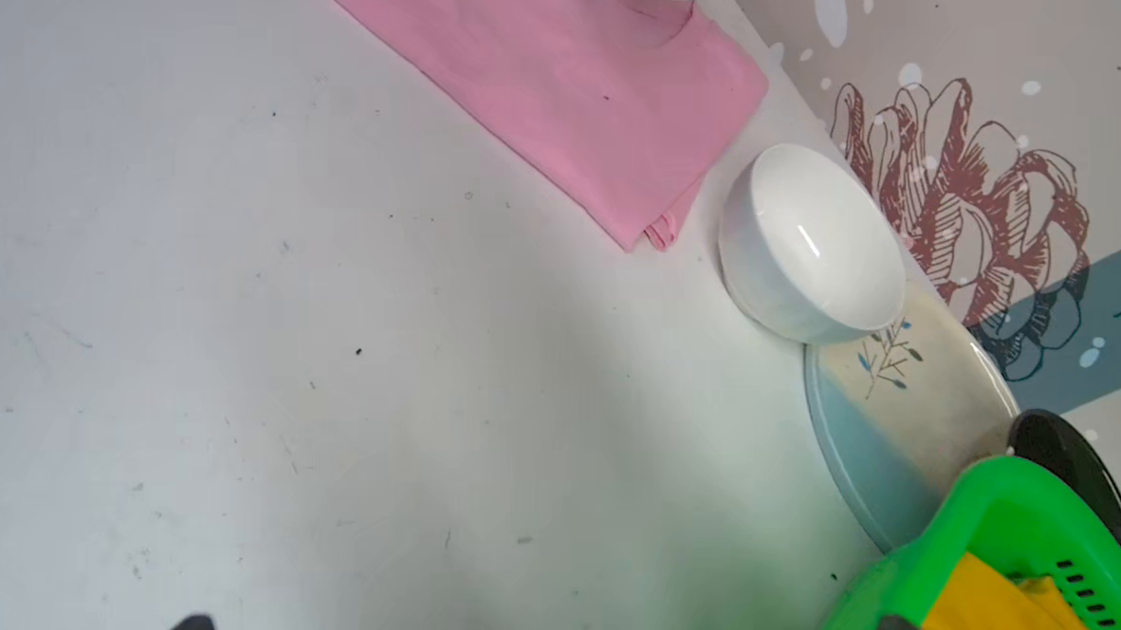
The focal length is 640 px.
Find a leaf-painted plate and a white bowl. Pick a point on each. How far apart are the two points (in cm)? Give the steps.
Leaf-painted plate: pixel (910, 399), depth ≈ 43.1 cm
White bowl: pixel (809, 250), depth ≈ 41.7 cm
Difference across the image ≈ 12.0 cm
Depth difference = 43.1 − 41.7 = 1.4 cm
Total distance = √(difference across the image² + depth difference²) = √(12.0² + 1.4²) = 12.1 cm
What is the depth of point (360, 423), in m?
0.268
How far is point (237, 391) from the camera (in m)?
0.251
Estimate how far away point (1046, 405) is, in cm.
51.7
